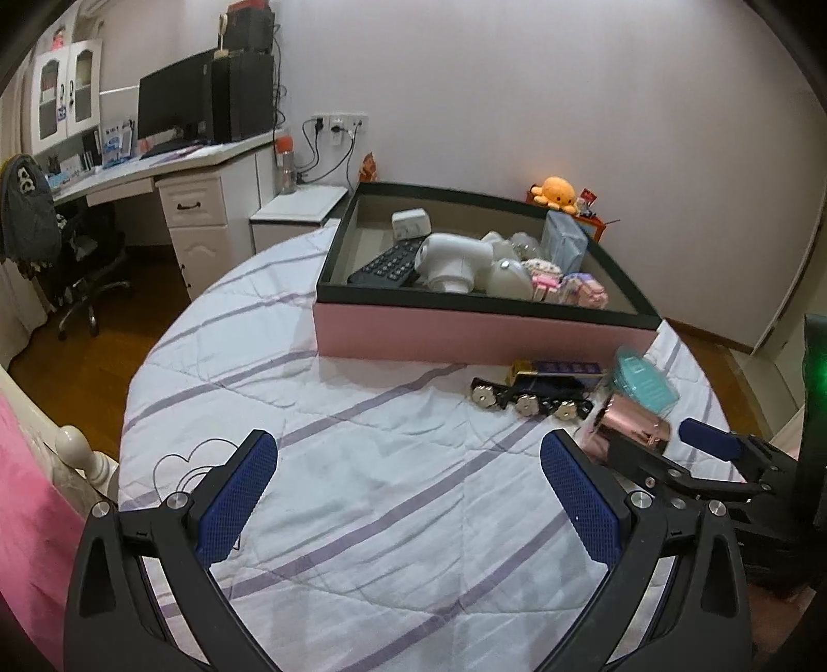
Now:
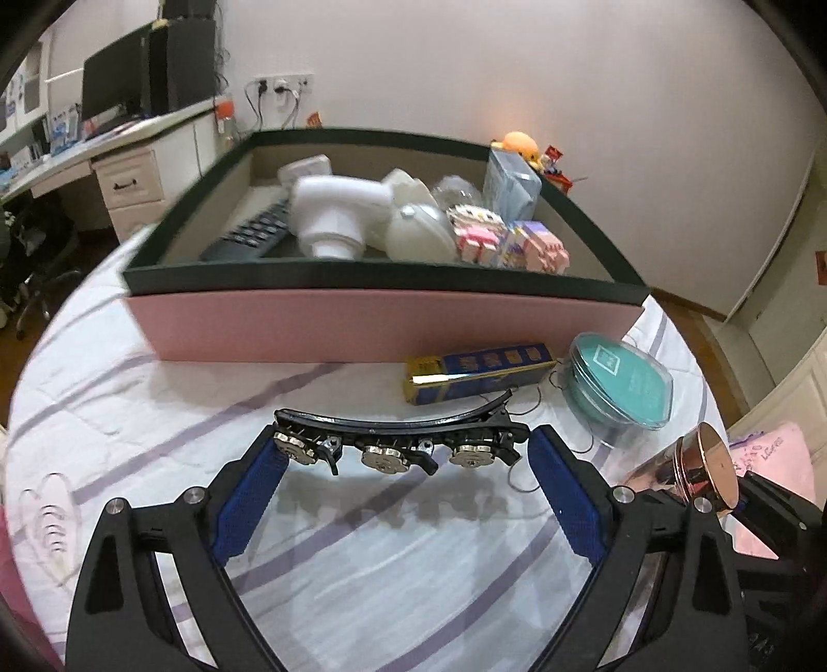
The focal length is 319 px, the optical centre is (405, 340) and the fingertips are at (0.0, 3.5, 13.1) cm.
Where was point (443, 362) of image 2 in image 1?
[535, 365]
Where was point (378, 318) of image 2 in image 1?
[493, 334]
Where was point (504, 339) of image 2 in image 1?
[569, 352]
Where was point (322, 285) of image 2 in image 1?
[461, 309]
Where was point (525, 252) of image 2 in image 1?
[578, 294]
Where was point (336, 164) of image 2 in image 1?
[431, 217]
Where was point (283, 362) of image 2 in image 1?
[425, 361]
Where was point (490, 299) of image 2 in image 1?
[563, 324]
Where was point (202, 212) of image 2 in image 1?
[343, 248]
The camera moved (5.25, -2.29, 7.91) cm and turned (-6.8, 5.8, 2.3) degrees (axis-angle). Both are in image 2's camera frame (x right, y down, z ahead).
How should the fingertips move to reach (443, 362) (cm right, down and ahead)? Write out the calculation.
In image 1: (535, 365)
Lens distortion: too large to triangulate
Estimated depth ≈ 14.5 cm
Right of the camera = (x − centre x) × depth ÷ focal length = (443 − 405) × 14.5 ÷ 319 = 1.7 cm
Down from the camera = (y − centre y) × depth ÷ focal length = (362 − 340) × 14.5 ÷ 319 = 1.0 cm
Offset = (right, down, depth) − fingertips = (1.7, 1.0, 14.5) − (0.0, 3.5, 13.1) = (1.7, -2.5, 1.4) cm
Between the fingers? no
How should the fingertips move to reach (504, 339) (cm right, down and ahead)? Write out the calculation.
In image 1: (569, 352)
Lens distortion: small
Corrected for the turn = (569, 352) rotated by (6.8, -5.8, -2.3) degrees = (530, 309)
Shift in y = 309 − 339 = -30 px
Pixels from centre = 309 − 340 = -31 px
Depth = (focal length × move down − pixels from centre × move ahead) ÷ shift = (319 × (-2.29) − (-31) × 7.91) ÷ (-30) = (-730.51 − (-245.21)) ÷ (-30) = -485.3 ÷ (-30) = 16.2 cm
Right of the camera ≈ 5.2 cm
Down from the camera ≈ -0.1 cm
Offset = (right, down, depth) − fingertips = (5.2, -0.1, 16.2) − (0.0, 3.5, 13.1) = (5.2, -3.6, 3.1) cm
Between the fingers? no
